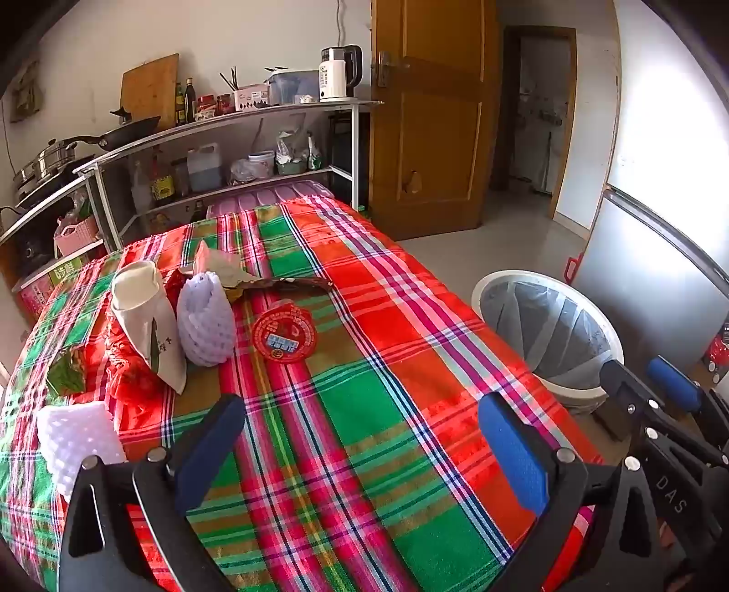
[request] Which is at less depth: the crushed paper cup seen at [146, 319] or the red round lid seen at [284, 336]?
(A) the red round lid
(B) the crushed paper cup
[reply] B
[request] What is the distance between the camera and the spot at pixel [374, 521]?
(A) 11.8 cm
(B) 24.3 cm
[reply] A
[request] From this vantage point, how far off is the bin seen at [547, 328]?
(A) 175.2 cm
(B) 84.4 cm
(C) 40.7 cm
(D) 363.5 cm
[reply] C
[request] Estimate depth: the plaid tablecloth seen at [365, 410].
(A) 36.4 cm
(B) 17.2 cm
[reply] B
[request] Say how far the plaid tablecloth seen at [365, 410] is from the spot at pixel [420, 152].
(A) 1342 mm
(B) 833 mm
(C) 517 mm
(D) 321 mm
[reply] A
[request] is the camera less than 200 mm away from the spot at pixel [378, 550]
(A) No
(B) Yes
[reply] B
